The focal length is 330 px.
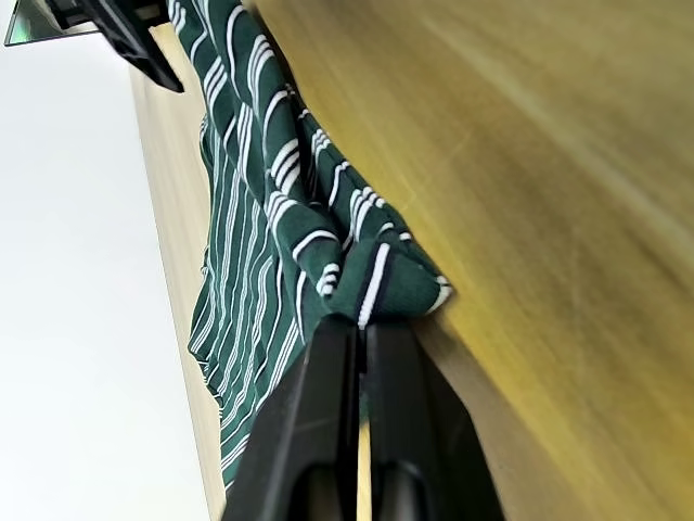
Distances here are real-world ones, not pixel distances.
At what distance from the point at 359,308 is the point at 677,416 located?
0.06m

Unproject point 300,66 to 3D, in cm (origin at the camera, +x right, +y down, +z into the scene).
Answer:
(-2.0, -8.7, 13.3)

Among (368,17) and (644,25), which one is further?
(368,17)

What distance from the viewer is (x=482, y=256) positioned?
76 mm

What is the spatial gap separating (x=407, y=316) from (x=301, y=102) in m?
0.09

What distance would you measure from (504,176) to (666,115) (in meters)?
0.03

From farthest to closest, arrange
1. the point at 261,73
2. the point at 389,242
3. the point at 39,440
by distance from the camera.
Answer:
the point at 39,440 → the point at 261,73 → the point at 389,242

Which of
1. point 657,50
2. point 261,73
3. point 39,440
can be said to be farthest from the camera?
point 39,440

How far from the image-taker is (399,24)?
0.09 m

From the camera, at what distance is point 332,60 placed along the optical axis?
11.7cm

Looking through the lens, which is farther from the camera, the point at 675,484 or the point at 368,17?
the point at 368,17

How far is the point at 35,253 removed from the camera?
2.051 feet

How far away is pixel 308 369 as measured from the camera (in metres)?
0.07

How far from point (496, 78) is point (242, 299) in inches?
7.23

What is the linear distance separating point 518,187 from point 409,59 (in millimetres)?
49

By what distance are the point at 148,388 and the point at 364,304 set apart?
27.05 inches

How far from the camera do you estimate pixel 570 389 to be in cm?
6.4

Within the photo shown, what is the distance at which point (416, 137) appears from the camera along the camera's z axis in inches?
3.49

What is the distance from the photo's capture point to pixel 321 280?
0.10 meters

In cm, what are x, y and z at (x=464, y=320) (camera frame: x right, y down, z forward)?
(2.8, 1.0, 8.2)

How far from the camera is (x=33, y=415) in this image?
552 millimetres

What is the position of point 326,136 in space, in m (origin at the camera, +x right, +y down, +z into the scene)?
(-0.009, -0.052, 0.117)
